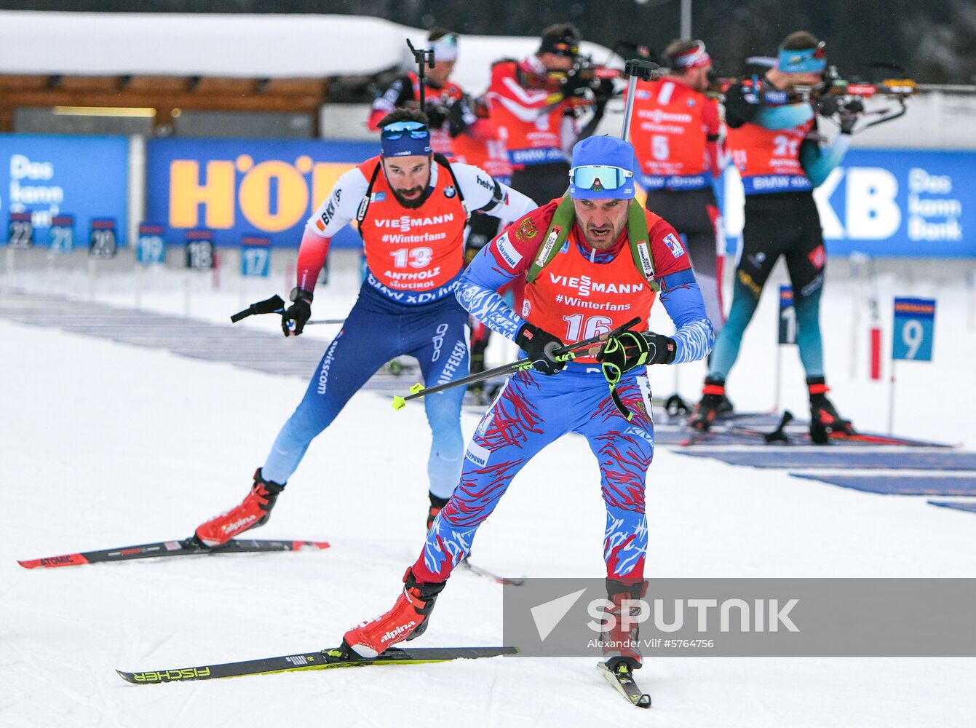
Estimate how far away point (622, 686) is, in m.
8.469
